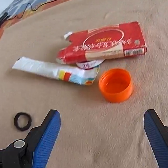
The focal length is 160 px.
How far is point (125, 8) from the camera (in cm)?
36.6
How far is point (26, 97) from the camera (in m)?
0.28
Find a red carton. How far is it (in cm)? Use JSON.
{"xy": [105, 46], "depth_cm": 25.5}
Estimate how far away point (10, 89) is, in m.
0.32
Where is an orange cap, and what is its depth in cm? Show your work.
Position in the image: (116, 85)
Edges: (111, 69), (120, 102)
Span in the image = sqrt((120 - 111)**2 + (102 - 69)**2) = 34 px
True span ~ 5.1 cm
Distance = focal length * true span / span in the image = 160 * 5.1 / 34 = 24.0 cm
